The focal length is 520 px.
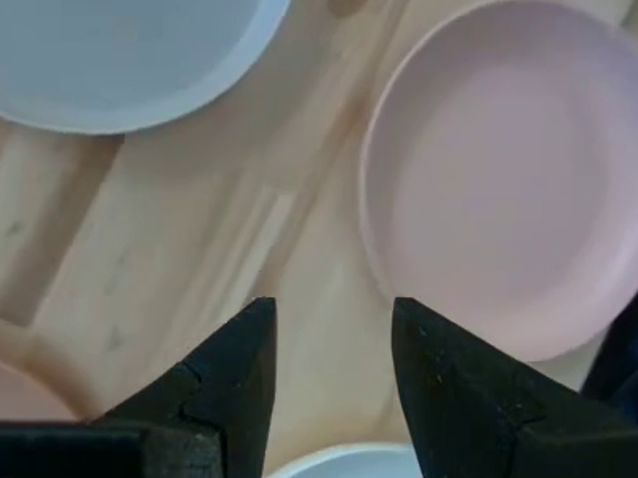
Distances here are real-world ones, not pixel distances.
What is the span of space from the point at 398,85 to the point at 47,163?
18.0cm

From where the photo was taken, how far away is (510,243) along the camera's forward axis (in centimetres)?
31.4

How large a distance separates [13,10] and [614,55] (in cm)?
32.4

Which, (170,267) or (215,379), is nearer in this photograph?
(215,379)

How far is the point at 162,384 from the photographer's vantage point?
0.067 m

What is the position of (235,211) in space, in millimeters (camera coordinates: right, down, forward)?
(-42, -14, 261)

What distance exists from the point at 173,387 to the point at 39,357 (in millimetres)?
212

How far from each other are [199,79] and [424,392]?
0.205 meters

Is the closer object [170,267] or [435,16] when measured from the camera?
[170,267]

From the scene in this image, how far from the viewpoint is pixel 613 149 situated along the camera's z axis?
328mm

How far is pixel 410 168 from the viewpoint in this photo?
0.288 m

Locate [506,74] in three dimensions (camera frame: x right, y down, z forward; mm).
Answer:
(106, -94, 299)

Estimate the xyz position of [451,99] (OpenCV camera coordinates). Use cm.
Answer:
(7.3, -7.7, 29.0)

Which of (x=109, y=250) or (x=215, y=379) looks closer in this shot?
(x=215, y=379)

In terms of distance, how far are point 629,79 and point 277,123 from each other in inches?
8.57

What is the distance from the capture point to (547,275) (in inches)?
12.81

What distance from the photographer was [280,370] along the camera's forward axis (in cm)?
27.9

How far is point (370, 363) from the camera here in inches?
11.62

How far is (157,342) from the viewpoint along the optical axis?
25.7 centimetres

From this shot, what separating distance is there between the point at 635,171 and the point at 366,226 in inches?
7.41

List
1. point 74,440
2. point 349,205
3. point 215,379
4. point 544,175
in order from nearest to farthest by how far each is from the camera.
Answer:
1. point 74,440
2. point 215,379
3. point 349,205
4. point 544,175

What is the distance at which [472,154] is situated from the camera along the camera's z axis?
0.979ft

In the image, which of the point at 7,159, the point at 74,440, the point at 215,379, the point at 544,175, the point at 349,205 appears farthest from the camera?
the point at 544,175
